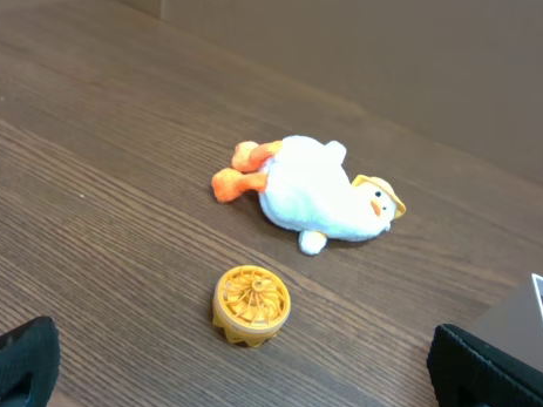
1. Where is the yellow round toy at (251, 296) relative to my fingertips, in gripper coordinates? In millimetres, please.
right: 4 millimeters, down: 93 millimeters, forward: 126 millimeters
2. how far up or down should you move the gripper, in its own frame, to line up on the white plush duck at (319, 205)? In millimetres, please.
down: 66 millimeters
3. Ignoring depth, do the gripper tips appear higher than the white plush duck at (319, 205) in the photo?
no
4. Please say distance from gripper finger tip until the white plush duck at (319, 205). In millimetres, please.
224 millimeters
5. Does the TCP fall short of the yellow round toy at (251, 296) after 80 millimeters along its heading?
yes
